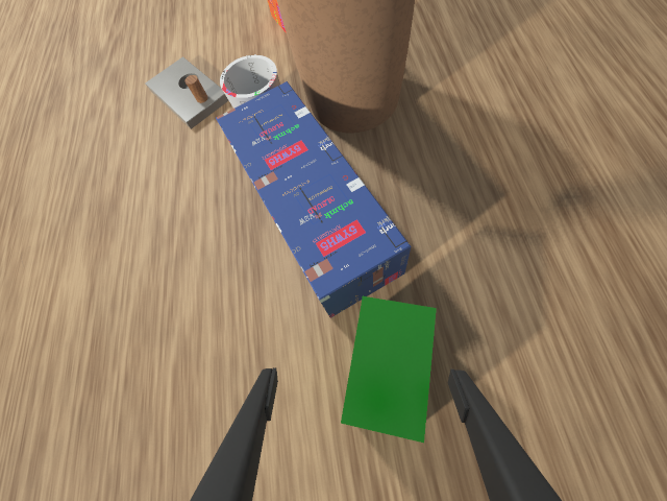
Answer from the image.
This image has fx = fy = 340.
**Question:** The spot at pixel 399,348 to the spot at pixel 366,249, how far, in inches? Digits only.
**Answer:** 2

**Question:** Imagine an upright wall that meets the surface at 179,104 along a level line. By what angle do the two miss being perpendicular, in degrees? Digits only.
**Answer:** 1

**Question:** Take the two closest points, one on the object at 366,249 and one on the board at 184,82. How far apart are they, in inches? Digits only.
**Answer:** 3

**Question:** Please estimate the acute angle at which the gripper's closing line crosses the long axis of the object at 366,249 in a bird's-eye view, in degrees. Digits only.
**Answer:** 60

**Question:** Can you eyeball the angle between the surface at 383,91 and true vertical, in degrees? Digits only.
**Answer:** 4

